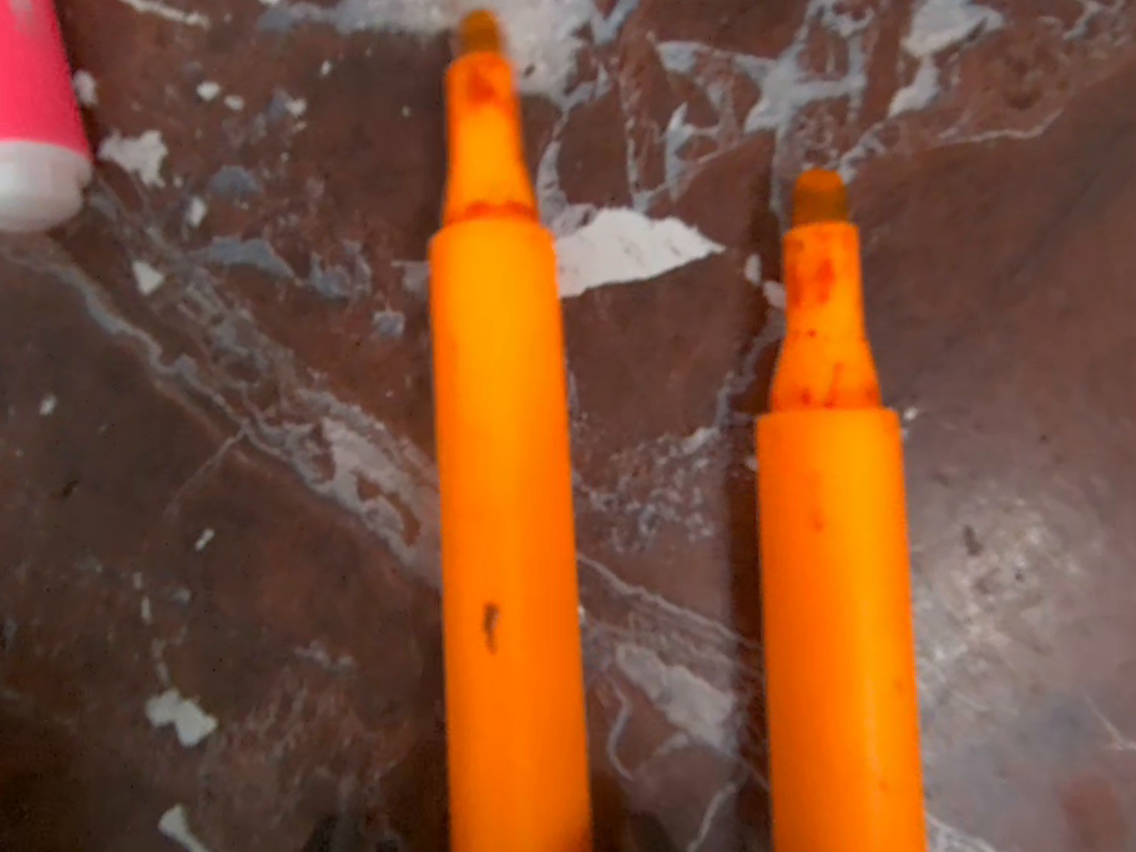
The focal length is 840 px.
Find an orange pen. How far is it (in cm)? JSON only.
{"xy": [513, 646], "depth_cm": 8.6}
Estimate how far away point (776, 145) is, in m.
0.105
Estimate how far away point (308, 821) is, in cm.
10.2
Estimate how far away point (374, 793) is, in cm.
10.2
